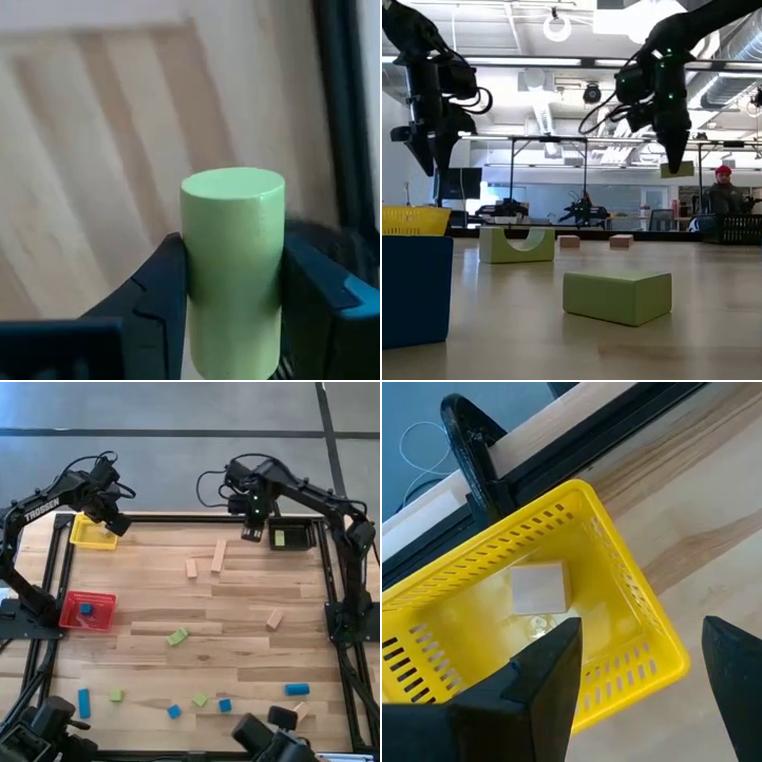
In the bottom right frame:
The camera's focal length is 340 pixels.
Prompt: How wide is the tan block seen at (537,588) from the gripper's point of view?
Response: Edge to edge, the tan block seen at (537,588) spans 3.1 centimetres.

